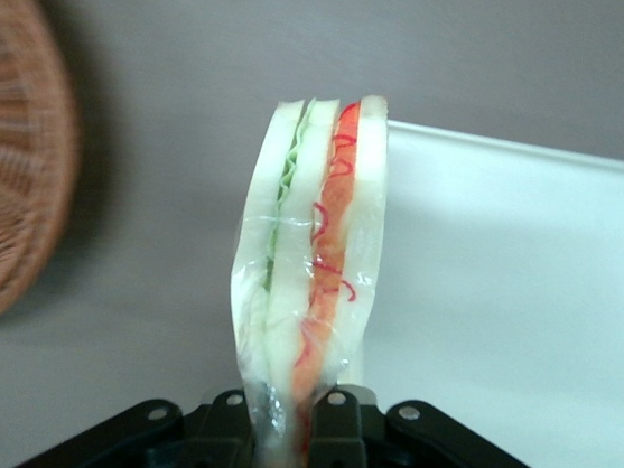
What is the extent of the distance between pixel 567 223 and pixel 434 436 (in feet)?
0.781

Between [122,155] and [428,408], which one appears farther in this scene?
[122,155]

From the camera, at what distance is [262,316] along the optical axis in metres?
0.135

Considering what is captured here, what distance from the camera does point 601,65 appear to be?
25.9cm

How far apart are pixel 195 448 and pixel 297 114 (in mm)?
130

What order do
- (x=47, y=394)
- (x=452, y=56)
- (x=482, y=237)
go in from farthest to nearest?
(x=47, y=394)
(x=482, y=237)
(x=452, y=56)

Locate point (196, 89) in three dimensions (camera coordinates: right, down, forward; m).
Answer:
(-0.076, -0.096, 0.287)

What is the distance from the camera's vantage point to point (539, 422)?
31.8 cm

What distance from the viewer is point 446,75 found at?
27.0 cm

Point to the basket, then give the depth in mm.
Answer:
(15,165), 296 mm

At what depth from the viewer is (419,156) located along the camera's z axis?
0.282m

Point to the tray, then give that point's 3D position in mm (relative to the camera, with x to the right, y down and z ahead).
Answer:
(529,309), at (153, 53, 298)

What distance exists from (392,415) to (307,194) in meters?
0.079

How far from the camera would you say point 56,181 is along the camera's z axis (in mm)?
250

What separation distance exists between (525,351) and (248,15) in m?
0.297

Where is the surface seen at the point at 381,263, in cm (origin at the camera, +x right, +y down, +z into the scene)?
(4.9, 2.1, 30.2)

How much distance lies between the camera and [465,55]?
26.6 cm

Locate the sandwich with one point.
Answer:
[312,278]

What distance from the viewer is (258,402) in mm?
120

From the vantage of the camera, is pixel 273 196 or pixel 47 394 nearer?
pixel 273 196
